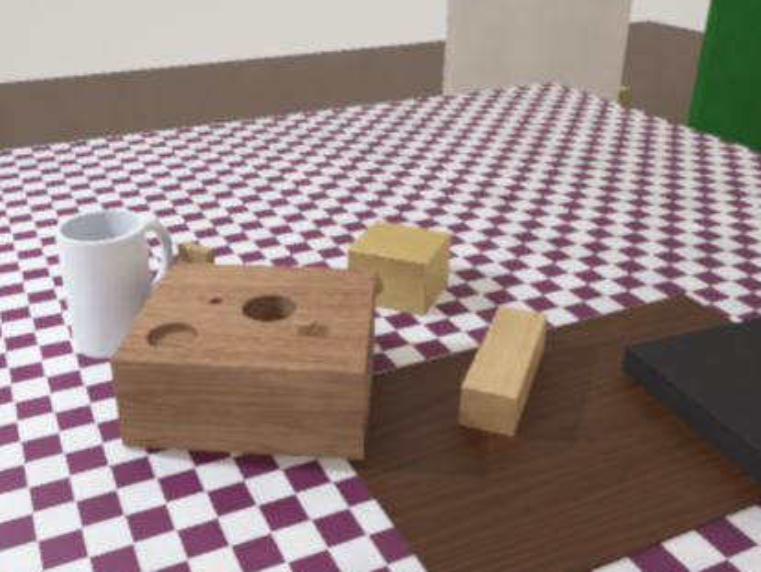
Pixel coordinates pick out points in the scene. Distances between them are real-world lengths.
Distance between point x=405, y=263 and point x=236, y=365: 220 mm
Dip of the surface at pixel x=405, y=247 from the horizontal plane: 0 deg
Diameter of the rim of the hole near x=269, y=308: 37 mm
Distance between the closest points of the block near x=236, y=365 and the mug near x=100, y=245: 19 mm
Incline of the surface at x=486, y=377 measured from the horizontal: 0 deg
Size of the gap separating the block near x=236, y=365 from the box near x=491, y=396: 61 mm
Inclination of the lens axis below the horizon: 27 deg
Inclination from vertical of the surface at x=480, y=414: 0 deg
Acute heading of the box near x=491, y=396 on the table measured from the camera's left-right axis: 71 deg
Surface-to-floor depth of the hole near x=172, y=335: 6 mm
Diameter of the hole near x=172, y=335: 33 mm
